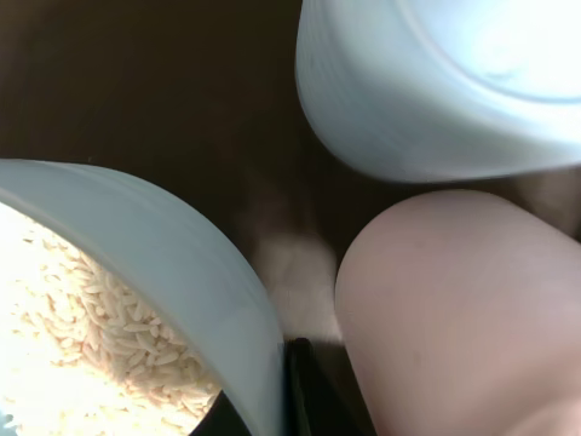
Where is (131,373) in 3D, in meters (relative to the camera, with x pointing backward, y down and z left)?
(-0.107, 0.043, 0.044)

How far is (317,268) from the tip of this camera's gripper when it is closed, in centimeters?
5.0

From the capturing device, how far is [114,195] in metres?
0.073

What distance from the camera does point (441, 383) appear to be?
0.064 metres

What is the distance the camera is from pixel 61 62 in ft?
0.439

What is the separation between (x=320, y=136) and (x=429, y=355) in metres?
0.079

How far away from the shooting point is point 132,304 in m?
0.103

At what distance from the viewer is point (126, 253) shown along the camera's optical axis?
61 mm

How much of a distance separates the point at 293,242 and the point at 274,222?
0.033ft

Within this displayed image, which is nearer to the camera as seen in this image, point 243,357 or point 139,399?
point 243,357

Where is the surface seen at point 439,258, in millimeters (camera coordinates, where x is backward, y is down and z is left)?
(-88, 9, -33)

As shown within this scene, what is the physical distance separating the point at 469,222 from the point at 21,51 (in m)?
0.155

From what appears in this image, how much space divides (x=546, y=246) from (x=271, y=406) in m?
0.064

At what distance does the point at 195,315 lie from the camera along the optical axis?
6.4cm

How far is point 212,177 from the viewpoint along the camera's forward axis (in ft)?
0.452

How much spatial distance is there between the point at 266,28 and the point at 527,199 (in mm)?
102

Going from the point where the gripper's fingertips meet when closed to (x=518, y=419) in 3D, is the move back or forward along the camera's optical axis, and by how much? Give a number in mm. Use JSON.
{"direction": "back", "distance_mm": 44}

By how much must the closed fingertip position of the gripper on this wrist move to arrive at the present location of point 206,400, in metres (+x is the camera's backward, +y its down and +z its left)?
(-0.013, 0.017, 0.020)

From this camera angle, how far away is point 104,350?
10.6 centimetres

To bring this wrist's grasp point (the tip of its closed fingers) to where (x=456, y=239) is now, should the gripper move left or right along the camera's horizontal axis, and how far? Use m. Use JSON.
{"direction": "right", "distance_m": 0.042}

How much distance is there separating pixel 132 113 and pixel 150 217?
76 mm

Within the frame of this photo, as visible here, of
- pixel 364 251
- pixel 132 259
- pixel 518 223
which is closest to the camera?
pixel 132 259

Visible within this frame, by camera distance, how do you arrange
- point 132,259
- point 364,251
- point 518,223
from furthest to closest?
point 364,251 > point 518,223 > point 132,259

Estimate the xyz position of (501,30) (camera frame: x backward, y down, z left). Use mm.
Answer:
(-43, -20, -23)

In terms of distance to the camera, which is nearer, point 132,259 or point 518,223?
point 132,259

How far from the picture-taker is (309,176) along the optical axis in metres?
0.135
